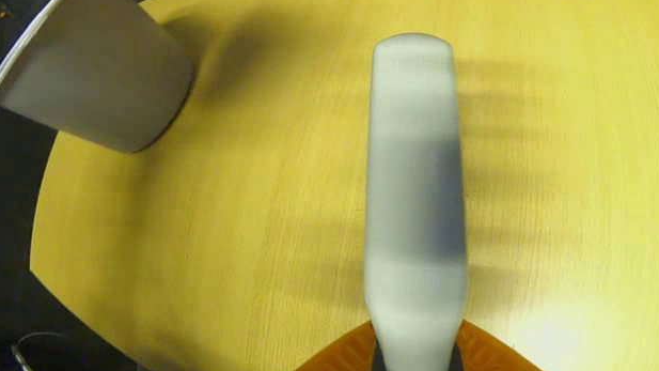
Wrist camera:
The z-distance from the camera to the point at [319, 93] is 9.7 inches.
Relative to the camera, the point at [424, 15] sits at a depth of 9.3 inches.
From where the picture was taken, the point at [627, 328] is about 5.0 inches away.
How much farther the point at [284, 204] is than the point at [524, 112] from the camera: 1.8 inches.
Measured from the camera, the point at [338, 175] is 8.8 inches away.
